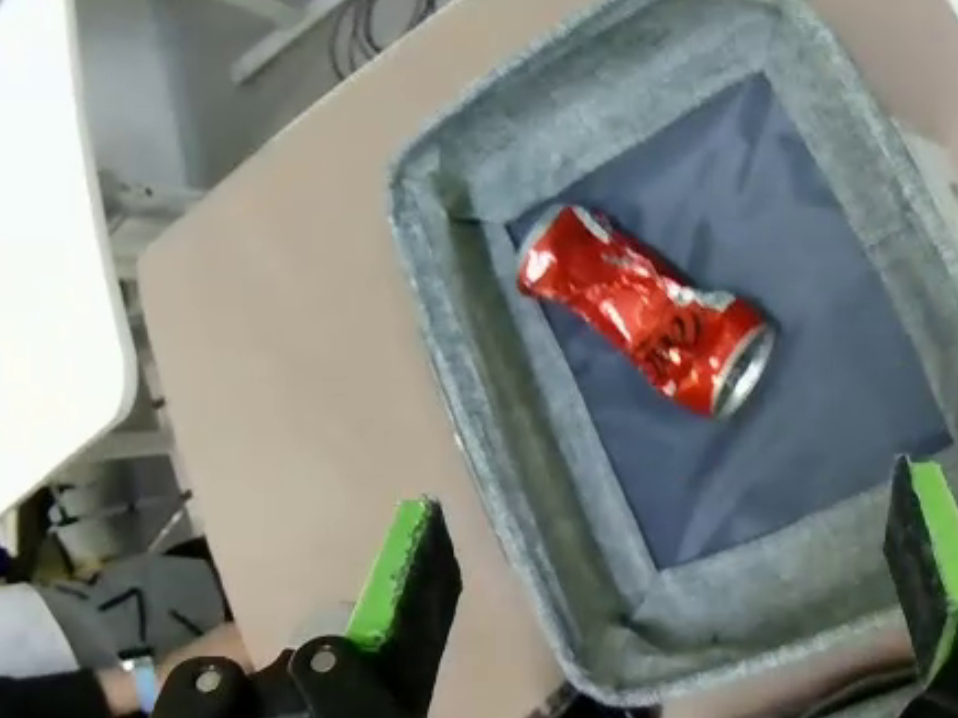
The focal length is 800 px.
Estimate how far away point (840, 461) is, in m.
0.35
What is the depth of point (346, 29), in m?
1.66
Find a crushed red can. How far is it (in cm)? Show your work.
Location: (703, 344)
Edge pixels: (524, 238), (758, 379)
Size in the image = √((758 - 524)² + (379 - 238)²) = 273 px
True size ≈ 12.7 cm
Distance from the camera = focal length · true size / size in the image = 800 · 12.7 / 273 = 37.2 cm
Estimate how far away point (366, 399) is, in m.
0.49
